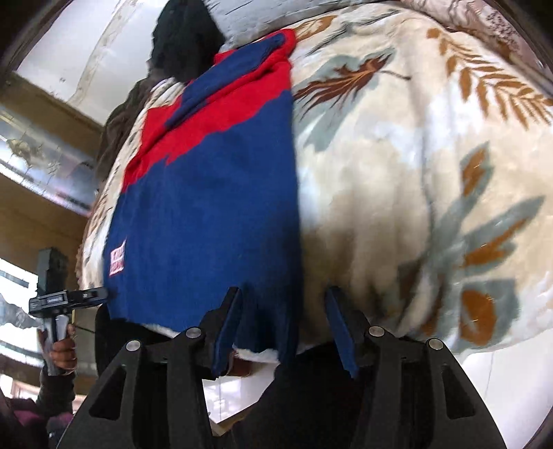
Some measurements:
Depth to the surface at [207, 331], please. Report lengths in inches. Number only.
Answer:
3.1
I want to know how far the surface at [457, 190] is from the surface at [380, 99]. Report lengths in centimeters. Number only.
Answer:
8.0
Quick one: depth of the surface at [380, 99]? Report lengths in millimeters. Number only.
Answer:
108
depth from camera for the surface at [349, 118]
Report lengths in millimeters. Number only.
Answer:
117
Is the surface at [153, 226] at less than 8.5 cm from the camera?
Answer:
no
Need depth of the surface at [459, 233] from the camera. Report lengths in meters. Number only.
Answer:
0.070
